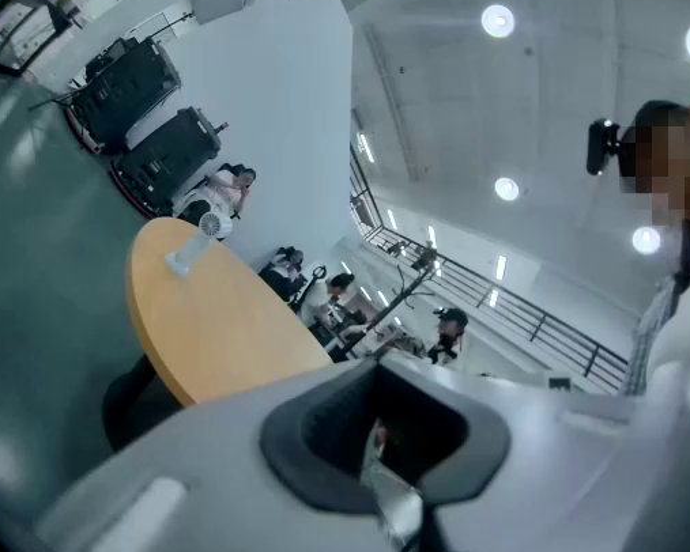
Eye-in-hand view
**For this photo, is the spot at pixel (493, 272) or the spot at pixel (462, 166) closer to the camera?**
the spot at pixel (462, 166)

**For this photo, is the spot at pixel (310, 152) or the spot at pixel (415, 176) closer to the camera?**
the spot at pixel (310, 152)

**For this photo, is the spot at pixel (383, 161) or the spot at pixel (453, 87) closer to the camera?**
the spot at pixel (453, 87)

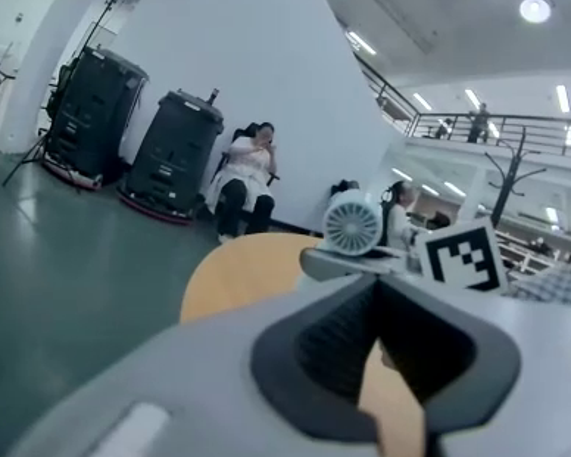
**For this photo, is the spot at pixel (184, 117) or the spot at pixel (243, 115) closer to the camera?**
the spot at pixel (184, 117)

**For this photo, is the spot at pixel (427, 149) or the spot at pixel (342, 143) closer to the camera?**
the spot at pixel (342, 143)

